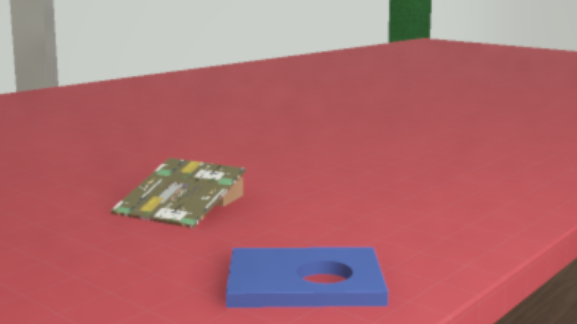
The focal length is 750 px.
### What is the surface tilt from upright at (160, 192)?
74°.

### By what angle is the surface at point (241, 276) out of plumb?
90°.

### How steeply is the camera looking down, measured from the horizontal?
15°.

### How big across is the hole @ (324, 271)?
0.036 m.

